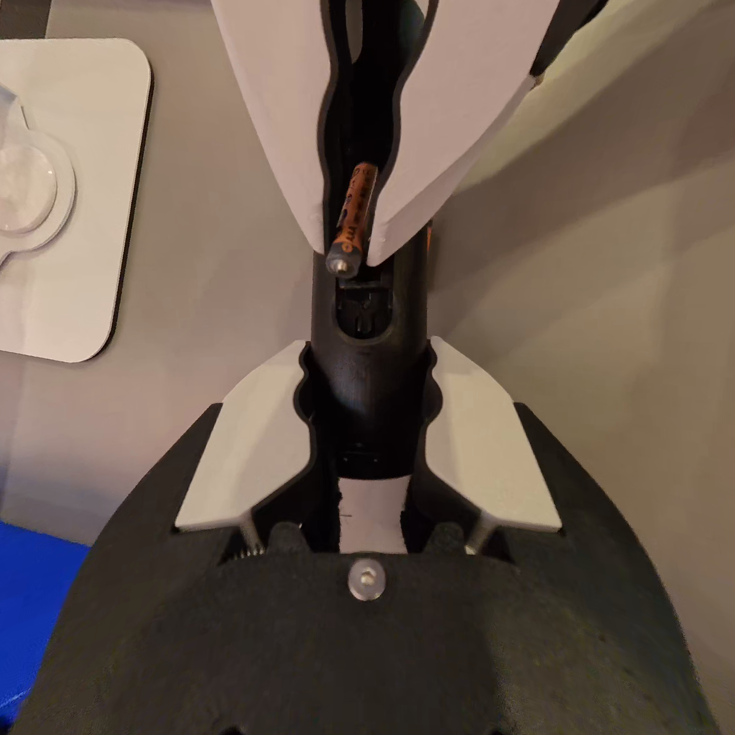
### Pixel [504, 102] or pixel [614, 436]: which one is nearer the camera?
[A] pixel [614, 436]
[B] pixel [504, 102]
B

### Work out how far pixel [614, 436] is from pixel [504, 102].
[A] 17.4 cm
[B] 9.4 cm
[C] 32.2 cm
A

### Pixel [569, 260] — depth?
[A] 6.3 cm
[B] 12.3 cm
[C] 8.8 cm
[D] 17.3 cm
D

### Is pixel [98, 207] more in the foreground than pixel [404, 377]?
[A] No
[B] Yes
A

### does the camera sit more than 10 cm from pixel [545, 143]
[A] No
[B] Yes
B

